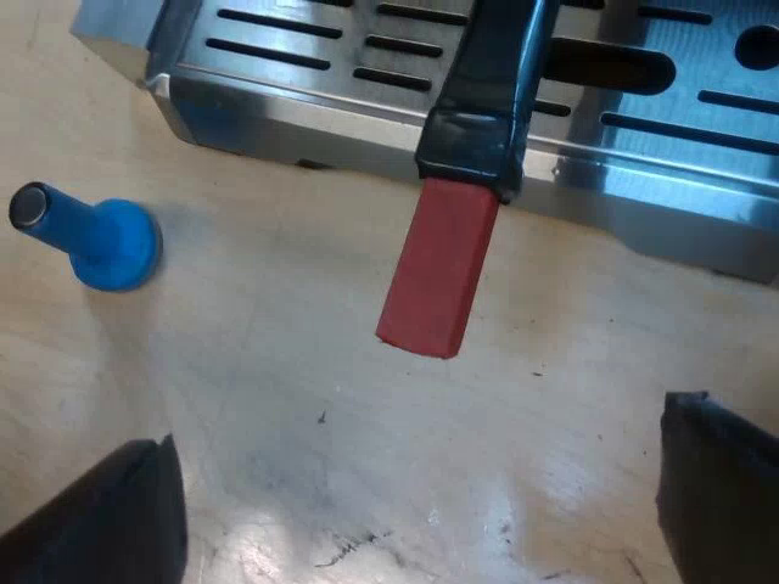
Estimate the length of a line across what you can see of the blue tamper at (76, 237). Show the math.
Actual size ≈ 7.5 cm
Edges: (11, 224), (161, 255)
Size in the image = √((161 - 11)² + (255 - 224)²) = 153 px
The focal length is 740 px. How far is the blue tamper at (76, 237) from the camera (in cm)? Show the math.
Distance from the camera = focal length · actual size / size in the image = 740 · 7.5 / 153 = 36.3 cm
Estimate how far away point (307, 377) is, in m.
0.36
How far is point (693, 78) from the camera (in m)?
0.29
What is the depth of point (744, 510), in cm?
8.3
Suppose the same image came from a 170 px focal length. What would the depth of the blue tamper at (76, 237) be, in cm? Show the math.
Distance from the camera = focal length · actual size / size in the image = 170 · 7.5 / 153 = 8.3 cm
